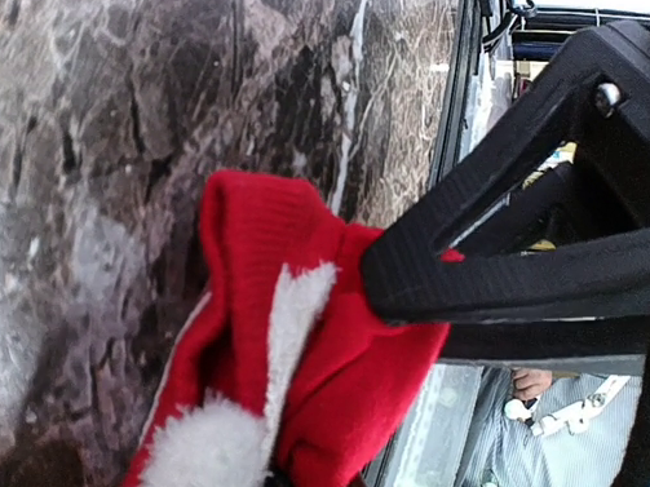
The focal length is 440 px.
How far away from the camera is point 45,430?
0.145 ft

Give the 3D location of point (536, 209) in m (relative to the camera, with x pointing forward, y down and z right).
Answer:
(0.108, -0.009, 0.056)

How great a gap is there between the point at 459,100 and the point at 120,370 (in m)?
0.25

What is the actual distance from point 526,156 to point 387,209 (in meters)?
0.07

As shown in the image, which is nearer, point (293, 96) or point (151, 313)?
point (151, 313)

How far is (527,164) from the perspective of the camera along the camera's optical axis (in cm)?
8.6

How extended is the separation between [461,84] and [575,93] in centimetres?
19.7

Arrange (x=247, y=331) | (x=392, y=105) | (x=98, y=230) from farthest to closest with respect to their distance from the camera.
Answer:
(x=392, y=105), (x=247, y=331), (x=98, y=230)

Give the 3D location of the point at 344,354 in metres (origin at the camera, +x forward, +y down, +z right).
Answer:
(0.083, 0.021, 0.004)

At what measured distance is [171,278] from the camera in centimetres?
6.3

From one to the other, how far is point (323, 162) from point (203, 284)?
1.84 inches

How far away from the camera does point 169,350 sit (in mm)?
64

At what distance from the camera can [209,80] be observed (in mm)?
66

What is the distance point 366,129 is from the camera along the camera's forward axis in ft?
0.41

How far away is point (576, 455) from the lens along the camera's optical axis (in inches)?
29.19

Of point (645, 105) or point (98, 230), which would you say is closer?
point (98, 230)

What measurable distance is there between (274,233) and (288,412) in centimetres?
3.4

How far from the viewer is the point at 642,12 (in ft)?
1.67

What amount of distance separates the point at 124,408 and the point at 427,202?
6.5 cm

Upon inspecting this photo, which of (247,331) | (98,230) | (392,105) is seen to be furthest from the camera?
(392,105)

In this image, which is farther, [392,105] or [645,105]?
[392,105]

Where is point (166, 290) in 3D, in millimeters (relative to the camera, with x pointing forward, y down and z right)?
(62, 7, -23)

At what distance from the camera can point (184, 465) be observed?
0.06m
